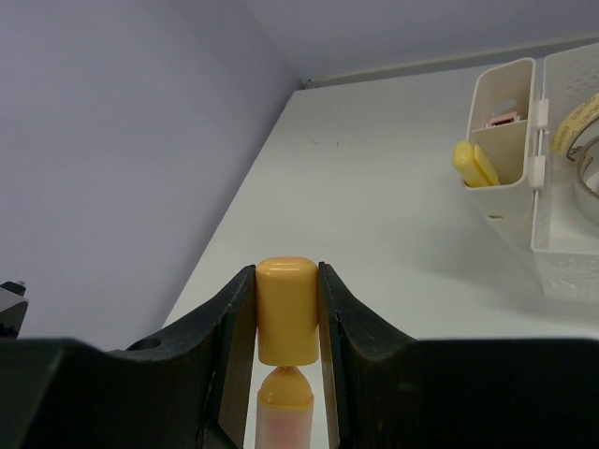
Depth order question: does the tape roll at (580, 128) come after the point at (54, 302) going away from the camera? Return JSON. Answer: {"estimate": false}
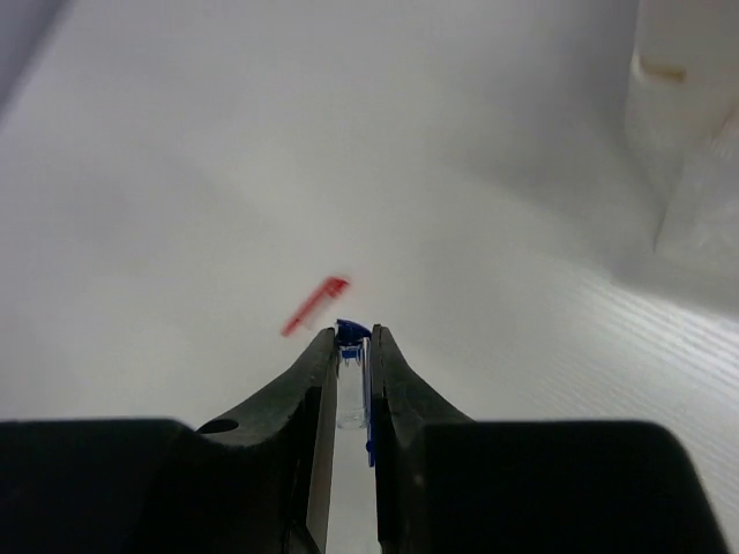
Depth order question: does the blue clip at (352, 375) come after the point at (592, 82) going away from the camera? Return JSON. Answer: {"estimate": false}
